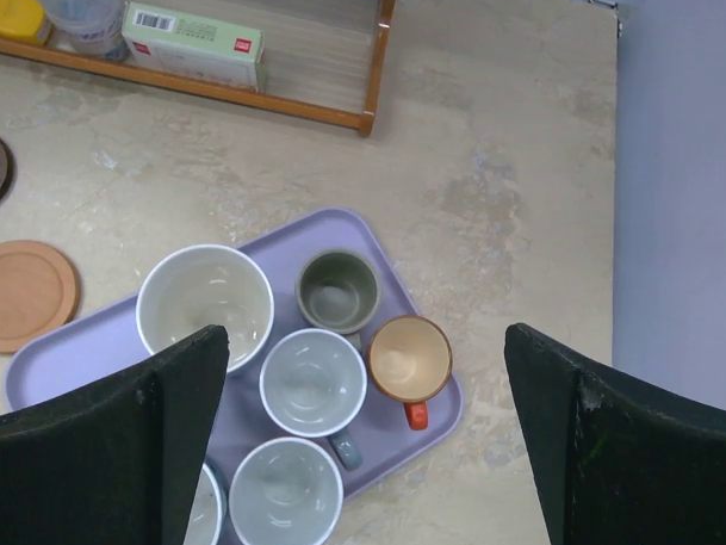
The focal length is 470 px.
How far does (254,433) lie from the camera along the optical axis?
1.199 feet

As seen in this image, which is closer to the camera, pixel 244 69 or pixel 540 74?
pixel 244 69

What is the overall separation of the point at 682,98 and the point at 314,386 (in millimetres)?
456

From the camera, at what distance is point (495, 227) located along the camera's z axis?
454 millimetres

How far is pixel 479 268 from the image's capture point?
439 mm

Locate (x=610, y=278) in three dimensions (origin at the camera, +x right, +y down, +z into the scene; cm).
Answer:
(24.5, 0.6, 45.7)

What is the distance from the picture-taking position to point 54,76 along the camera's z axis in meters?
0.43

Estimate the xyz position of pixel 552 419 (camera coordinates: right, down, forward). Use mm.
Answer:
(45, 35, 110)

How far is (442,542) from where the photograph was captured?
0.37m

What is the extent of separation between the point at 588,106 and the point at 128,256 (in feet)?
1.62

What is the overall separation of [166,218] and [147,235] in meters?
0.02

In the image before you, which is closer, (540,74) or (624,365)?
(624,365)

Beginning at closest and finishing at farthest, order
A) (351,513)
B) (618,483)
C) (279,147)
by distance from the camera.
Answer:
(618,483)
(351,513)
(279,147)

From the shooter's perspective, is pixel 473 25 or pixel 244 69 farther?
pixel 473 25

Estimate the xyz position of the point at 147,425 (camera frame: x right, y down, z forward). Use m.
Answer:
(-0.045, 0.032, 0.096)

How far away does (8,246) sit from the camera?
1.228 ft

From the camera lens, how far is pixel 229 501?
267mm

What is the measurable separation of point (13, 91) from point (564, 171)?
52.7 centimetres

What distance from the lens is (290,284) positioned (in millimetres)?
404

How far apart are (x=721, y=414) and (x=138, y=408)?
0.11m

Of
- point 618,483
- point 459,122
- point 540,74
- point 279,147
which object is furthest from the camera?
point 540,74

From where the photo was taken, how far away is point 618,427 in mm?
81

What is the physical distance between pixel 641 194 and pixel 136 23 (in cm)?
50.5
